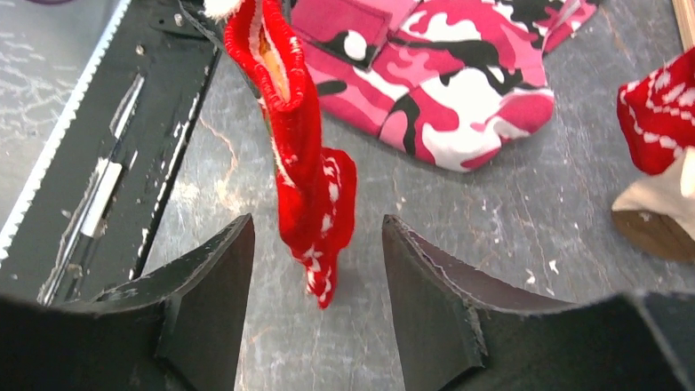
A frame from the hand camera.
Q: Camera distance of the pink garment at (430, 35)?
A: around 15.0 inches
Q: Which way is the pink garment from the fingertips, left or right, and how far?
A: right by 4.3 inches
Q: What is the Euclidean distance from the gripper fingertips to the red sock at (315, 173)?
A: around 1.5 inches
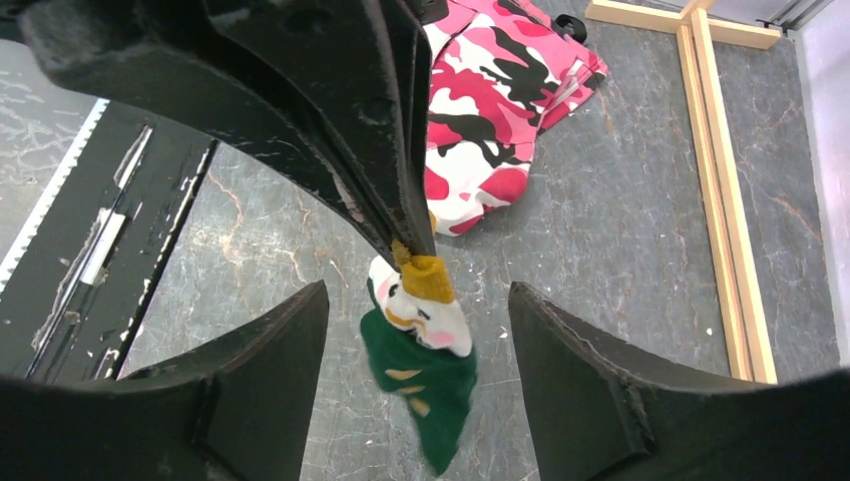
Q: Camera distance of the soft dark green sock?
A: around 7.1 inches
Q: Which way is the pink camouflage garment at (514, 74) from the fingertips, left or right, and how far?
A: right by 4.1 inches
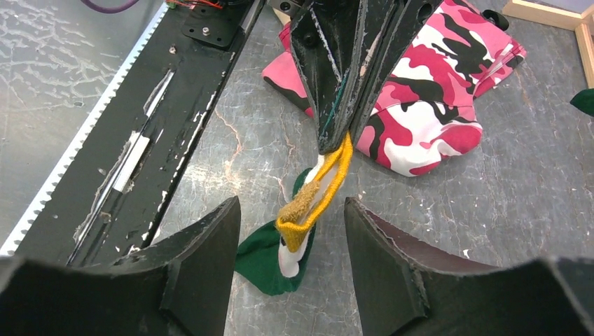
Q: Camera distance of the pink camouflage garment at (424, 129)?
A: around 15.0 inches
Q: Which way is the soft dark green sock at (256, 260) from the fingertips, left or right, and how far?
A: left by 1.6 inches
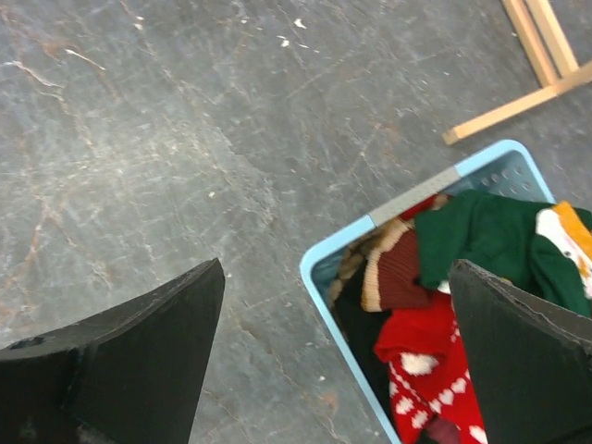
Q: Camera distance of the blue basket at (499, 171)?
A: around 14.0 inches
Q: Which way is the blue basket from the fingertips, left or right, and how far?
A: right by 5.6 inches
